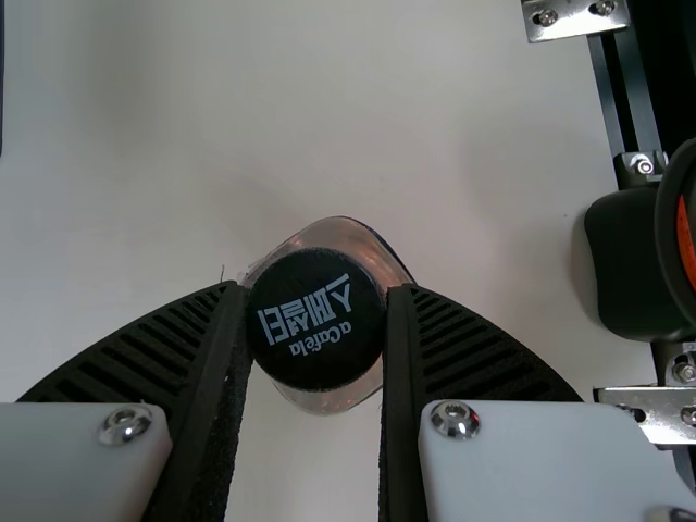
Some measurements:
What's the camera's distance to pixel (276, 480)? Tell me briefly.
Somewhere near 28.2 centimeters.
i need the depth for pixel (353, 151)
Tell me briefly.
Close to 30.6 centimeters.
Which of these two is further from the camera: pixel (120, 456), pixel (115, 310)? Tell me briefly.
Looks like pixel (115, 310).
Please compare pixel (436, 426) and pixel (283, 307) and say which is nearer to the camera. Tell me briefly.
Closer: pixel (436, 426)
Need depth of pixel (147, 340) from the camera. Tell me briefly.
About 9.5 centimeters from the camera.
